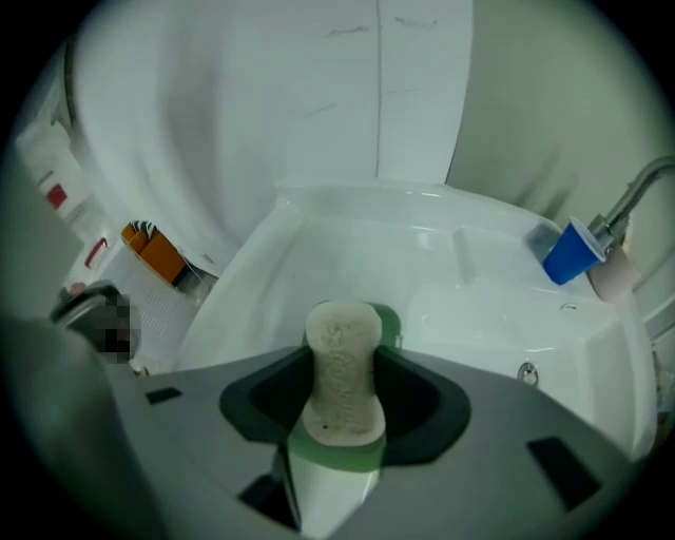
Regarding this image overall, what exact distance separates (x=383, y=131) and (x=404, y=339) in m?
0.23

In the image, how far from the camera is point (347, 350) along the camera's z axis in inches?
3.79

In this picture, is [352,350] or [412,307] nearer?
[352,350]

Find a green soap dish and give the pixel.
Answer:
[339, 456]

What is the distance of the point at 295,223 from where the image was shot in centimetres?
23.8

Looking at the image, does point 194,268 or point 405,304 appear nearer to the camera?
point 405,304

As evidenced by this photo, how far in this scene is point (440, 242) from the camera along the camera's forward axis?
0.19m

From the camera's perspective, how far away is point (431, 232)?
20.3cm

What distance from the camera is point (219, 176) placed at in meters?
0.30

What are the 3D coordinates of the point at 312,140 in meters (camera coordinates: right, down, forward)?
(-0.041, -0.185, 0.196)

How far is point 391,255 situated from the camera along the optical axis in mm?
187

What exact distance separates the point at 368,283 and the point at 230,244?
602mm

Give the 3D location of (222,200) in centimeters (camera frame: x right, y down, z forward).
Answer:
(-33.1, -18.4, 36.5)

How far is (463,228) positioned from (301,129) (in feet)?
0.91

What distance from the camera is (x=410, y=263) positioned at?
0.577 ft

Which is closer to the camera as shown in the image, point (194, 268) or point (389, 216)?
point (389, 216)

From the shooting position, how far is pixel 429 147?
0.15 m

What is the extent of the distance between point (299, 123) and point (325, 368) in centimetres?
29.1
